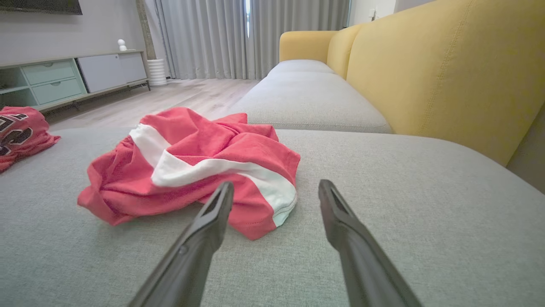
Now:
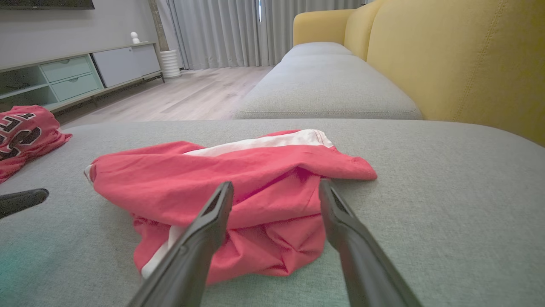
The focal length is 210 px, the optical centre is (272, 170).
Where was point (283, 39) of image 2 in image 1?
[269, 54]
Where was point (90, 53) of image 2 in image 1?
[75, 57]
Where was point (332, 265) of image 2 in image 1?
[301, 247]
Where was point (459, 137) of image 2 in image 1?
[417, 148]
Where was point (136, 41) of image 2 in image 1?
[123, 48]
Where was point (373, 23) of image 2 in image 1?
[352, 45]
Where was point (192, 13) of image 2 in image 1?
[181, 24]
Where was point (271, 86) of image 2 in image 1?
[257, 99]
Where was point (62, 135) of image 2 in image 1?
[51, 137]
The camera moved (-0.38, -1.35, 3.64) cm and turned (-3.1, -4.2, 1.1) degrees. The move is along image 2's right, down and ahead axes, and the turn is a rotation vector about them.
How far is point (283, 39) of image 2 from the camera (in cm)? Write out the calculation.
Same point in image 1: (269, 54)
Lens distortion: small
Corrected for the turn = (269, 54) rotated by (3.1, 4.2, -1.1) degrees = (282, 38)
Disparity in x = 282 - 283 = -1 px, too small to triangulate
Depth ≈ 321.9 cm
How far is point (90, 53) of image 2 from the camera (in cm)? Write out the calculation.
Same point in image 1: (75, 57)
Lens distortion: too large to triangulate
Depth ≈ 181.7 cm
